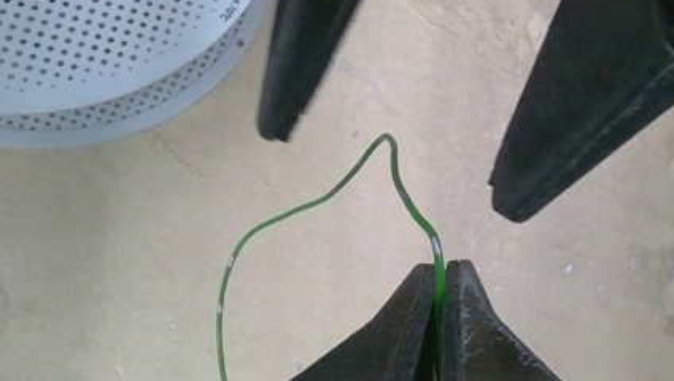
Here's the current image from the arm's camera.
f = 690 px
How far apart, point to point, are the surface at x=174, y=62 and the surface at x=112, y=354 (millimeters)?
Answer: Straight line: 135 millimeters.
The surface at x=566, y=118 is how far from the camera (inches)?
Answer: 4.3 inches or so.
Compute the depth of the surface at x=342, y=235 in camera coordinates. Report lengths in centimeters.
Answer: Depth: 35.2 centimeters.
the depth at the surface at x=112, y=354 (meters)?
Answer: Roughly 0.330 meters.
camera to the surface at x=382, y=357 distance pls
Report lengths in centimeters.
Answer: Approximately 9.3 centimeters.
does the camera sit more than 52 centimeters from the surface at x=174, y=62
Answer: no
